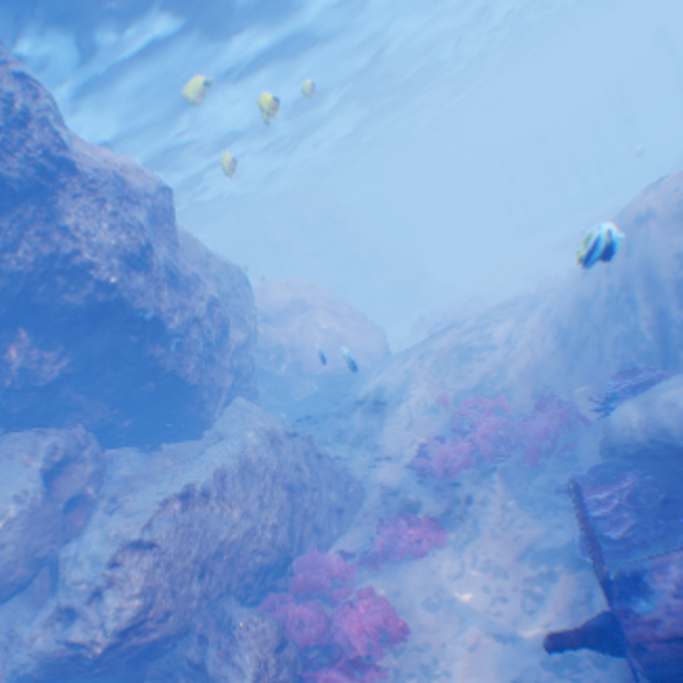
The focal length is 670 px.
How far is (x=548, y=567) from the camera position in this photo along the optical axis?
10.7 metres

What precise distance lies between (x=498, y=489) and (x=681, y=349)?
12.8 feet

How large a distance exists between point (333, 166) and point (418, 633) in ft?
164

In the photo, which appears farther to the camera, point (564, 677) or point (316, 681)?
point (316, 681)

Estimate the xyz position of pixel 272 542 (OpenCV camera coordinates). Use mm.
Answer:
(-1289, 3699, 11797)

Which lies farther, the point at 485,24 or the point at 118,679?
the point at 485,24

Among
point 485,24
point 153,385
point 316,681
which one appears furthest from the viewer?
point 485,24

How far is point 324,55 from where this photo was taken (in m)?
28.4

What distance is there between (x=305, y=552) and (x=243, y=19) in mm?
15580

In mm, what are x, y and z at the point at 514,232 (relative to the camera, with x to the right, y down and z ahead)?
(15611, -9618, 68584)

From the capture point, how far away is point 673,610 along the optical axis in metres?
6.88

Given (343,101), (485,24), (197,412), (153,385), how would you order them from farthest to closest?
(485,24)
(343,101)
(197,412)
(153,385)

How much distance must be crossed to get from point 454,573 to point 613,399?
3910 mm

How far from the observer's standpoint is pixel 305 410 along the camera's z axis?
23.8 m

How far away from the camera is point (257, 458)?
41.3 ft

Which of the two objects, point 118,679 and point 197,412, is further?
point 197,412

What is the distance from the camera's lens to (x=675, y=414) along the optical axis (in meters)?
10.4

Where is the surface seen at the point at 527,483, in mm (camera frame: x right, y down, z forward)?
(3387, 2766, 13078)

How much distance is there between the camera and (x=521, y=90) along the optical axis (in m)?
87.1

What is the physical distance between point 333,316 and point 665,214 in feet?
42.9

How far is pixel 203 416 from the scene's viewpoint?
48.2 ft

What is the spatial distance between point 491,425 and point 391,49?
2465 cm

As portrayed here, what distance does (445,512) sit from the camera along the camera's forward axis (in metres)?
13.6
